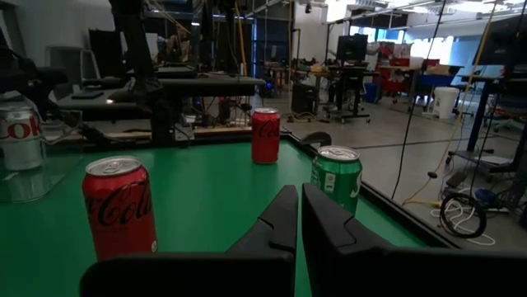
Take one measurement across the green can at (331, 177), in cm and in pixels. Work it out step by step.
Actual span ≈ 6.1 cm
Edges: (311, 174), (359, 182)
Apparent span = sqrt((359 - 311)^2 + (182 - 174)^2) = 49 px
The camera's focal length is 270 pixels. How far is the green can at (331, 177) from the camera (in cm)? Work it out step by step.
Distance from the camera = focal length * actual span / apparent span = 270 * 6.1 / 49 = 33.6 cm
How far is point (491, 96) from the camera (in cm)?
292.3
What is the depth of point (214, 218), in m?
0.411
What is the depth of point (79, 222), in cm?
38.5
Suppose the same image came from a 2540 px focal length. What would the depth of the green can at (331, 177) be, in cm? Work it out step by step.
Distance from the camera = focal length * actual span / apparent span = 2540 * 6.1 / 49 = 316.2 cm
